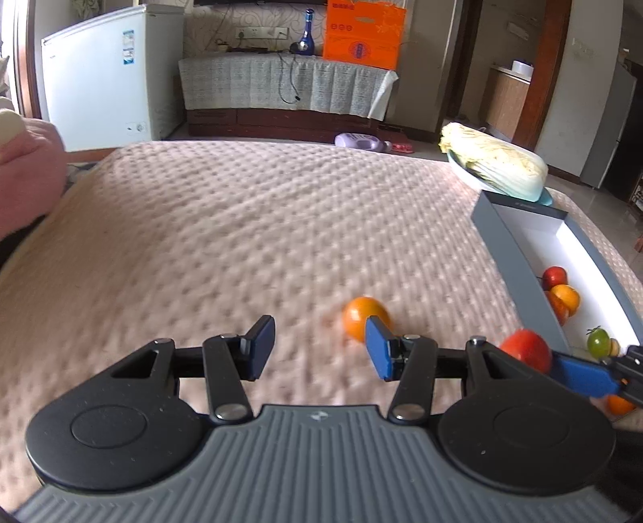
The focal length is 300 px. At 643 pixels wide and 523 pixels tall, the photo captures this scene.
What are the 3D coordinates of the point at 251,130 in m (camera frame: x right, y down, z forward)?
(-0.409, -0.720, 1.645)

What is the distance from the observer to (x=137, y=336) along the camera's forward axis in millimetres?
182

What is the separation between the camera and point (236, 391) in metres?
0.068

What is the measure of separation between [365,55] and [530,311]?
160.4cm

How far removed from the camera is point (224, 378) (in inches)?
2.86

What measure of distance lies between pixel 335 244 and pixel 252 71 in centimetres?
154.1

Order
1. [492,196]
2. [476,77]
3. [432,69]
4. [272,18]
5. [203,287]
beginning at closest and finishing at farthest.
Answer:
1. [203,287]
2. [492,196]
3. [272,18]
4. [432,69]
5. [476,77]

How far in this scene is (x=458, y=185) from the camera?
424 millimetres

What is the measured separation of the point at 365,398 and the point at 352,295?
0.088m

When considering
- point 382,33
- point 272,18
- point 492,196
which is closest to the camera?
point 492,196

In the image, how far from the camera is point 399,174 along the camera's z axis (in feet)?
1.382

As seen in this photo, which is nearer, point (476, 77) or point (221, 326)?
point (221, 326)

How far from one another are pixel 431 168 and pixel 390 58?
1299mm

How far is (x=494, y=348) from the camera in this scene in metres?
0.089

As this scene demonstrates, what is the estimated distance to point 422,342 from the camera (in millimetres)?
99

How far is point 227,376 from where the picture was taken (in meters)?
0.074

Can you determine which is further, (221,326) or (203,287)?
(203,287)

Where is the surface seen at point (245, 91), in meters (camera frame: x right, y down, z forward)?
(-0.424, -0.907, 1.488)

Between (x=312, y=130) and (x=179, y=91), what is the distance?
952mm

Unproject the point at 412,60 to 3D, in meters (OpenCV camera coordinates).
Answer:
(0.628, -1.302, 1.671)

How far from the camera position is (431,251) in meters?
0.295

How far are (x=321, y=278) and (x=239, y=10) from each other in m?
2.087

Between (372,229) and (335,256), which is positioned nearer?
(335,256)
